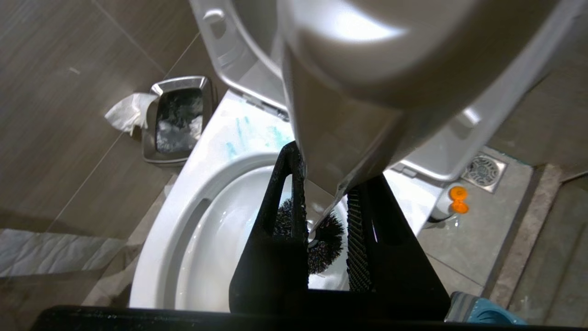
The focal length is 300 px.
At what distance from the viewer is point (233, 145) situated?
532 millimetres

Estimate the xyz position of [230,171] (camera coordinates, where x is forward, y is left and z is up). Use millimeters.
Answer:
(548, 120, -11)

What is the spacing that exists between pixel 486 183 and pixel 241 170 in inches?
28.12

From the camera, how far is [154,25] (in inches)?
27.54

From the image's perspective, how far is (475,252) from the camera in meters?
0.794

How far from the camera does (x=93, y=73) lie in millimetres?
641

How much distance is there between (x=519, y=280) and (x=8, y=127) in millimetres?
1168

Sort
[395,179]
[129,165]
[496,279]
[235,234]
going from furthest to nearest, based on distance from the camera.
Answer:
[129,165] → [496,279] → [235,234] → [395,179]

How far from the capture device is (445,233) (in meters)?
0.822

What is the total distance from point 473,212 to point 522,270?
0.581 ft

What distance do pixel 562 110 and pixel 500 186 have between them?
10.96 inches

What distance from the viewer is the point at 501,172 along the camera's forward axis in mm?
845

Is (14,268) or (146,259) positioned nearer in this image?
(146,259)

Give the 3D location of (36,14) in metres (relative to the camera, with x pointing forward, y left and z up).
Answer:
(0.520, 0.462, 0.271)

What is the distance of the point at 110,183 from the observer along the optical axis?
0.803m

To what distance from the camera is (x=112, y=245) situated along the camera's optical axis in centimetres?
77.8

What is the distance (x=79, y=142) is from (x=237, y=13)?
56.1 cm

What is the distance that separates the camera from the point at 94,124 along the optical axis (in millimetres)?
695

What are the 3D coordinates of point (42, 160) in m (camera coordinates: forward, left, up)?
(0.625, 0.543, 0.012)

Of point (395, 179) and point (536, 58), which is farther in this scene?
point (395, 179)

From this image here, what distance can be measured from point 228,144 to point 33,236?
1.449ft

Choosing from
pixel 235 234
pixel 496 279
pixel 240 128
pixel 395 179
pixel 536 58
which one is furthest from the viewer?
pixel 496 279

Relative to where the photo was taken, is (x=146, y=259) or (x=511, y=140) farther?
(x=511, y=140)
